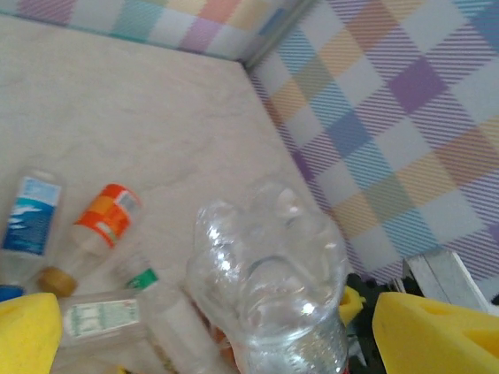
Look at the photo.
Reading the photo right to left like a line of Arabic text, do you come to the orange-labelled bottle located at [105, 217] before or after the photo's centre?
after
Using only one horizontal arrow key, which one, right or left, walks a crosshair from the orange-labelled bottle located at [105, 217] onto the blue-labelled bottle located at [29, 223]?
left
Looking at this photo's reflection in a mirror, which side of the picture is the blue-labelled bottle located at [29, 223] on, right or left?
right
